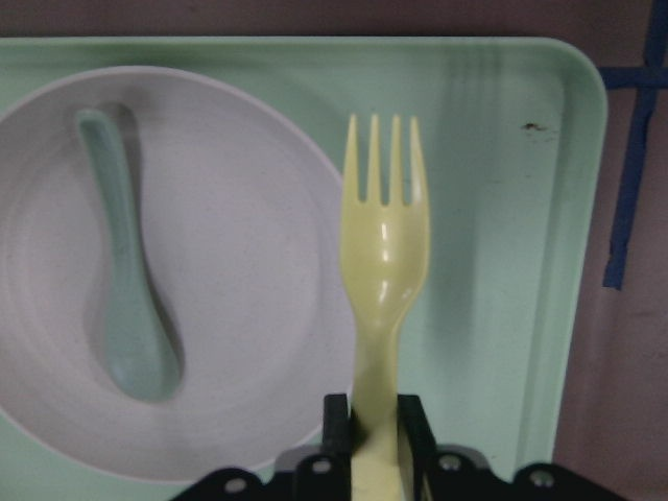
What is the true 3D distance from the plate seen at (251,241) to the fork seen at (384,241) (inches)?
Approx. 4.0 inches.
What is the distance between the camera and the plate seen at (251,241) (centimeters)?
Approx. 23.2 centimeters.
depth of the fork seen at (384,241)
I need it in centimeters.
Approx. 14.7 centimeters.
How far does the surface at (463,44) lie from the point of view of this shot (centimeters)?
Approx. 20.9 centimeters.
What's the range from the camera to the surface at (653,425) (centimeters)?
Approx. 27.1 centimeters.
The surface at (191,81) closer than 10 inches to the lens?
Yes.
